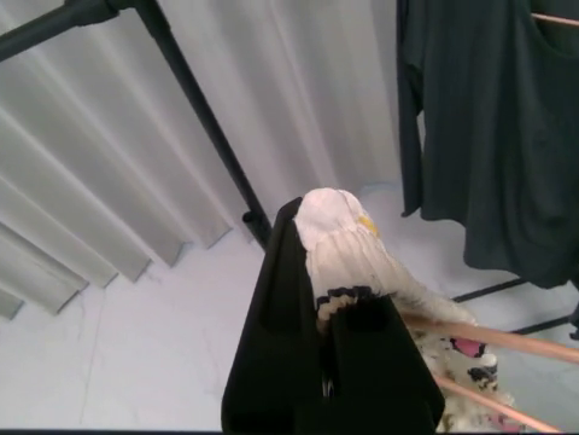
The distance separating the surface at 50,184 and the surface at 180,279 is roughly 60 centimeters.
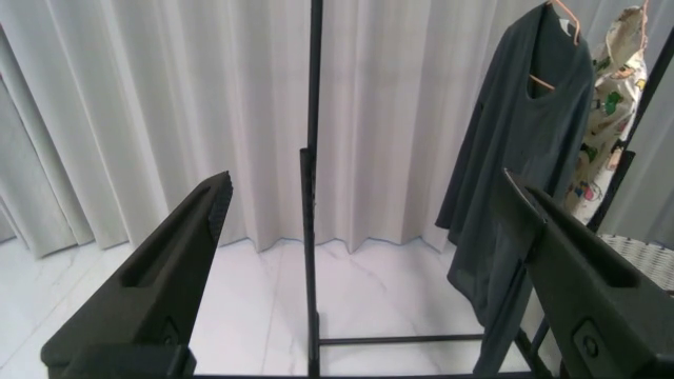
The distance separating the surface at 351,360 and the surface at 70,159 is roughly 131 centimeters.
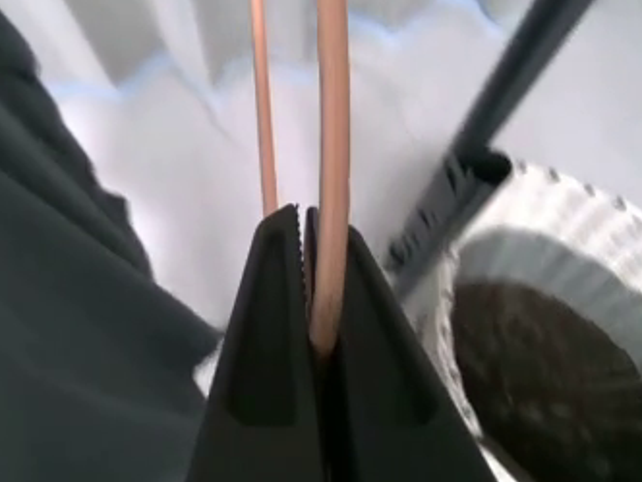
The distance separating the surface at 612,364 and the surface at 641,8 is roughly 77 centimeters.
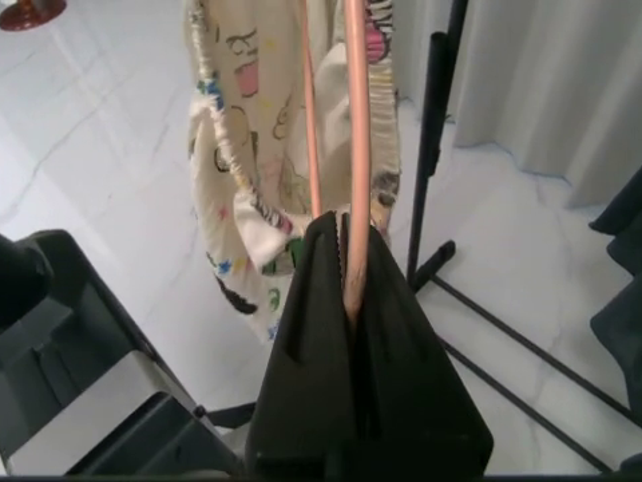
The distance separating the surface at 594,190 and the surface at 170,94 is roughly 165 centimeters.
